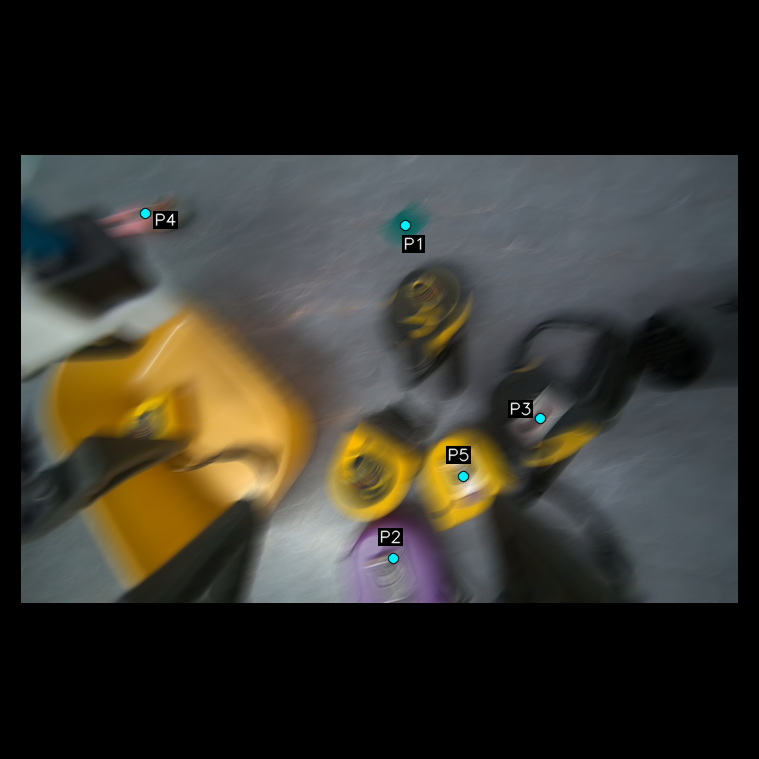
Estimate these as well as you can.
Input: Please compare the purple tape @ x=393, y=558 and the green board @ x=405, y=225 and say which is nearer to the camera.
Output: The purple tape, it seems.
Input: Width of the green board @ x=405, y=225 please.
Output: roughly 31 millimeters
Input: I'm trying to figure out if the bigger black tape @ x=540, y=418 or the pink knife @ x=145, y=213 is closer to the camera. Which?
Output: The bigger black tape is the nearer one.
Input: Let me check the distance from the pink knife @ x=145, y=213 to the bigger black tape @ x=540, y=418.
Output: approx 489 millimeters
